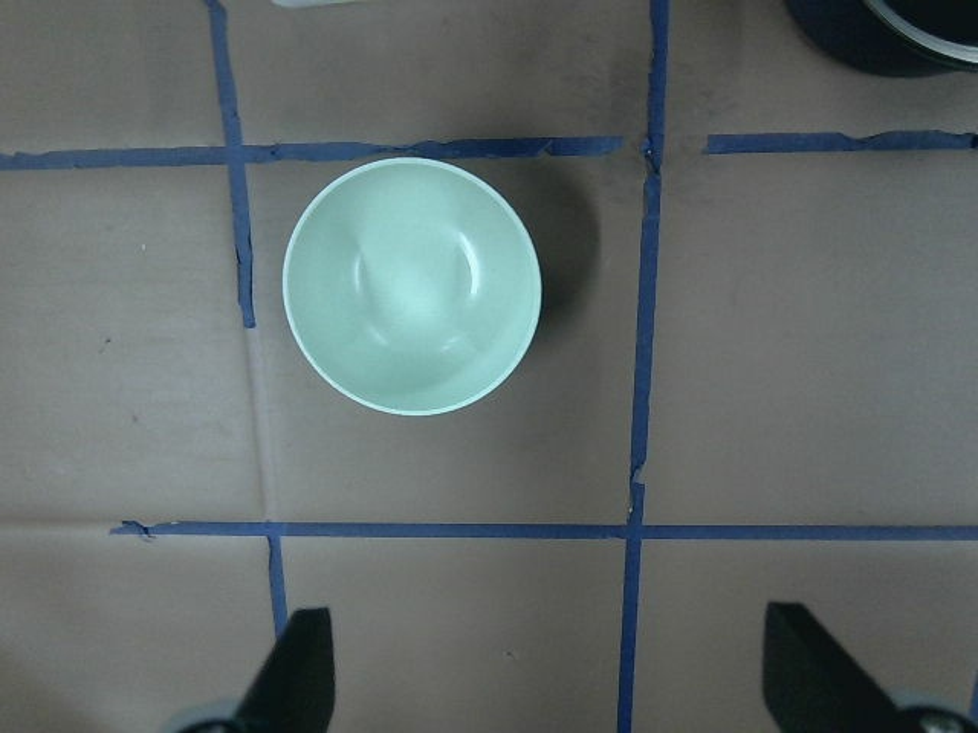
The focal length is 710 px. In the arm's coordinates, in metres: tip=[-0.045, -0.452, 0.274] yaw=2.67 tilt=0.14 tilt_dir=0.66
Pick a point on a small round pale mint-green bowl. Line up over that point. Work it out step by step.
Small round pale mint-green bowl: pixel (413, 271)
Where the gripper would land: (540, 363)
Offset right in the image ≈ -0.074 m
Offset up in the image ≈ 0.057 m
Image right, in the arm's axes = (cos(yaw), sin(yaw)) = (cos(2.67), sin(2.67)) = (-0.891, 0.454)
Image up, in the arm's axes = (-sin(yaw), cos(yaw)) = (-0.454, -0.891)
Move = offset right × image right + offset up × image up = -0.074 × (-0.891, 0.454) + 0.057 × (-0.454, -0.891) = (0.040, -0.084) m
Goal = tip + move = (-0.045, -0.452) + (0.040, -0.084) = (-0.005, -0.536) m
Length of the move = √(0.040² + (-0.084)²) = 0.093 m
Lined up to begin with (within 0.02 m)? 0.093 ≥ 0.02, so no
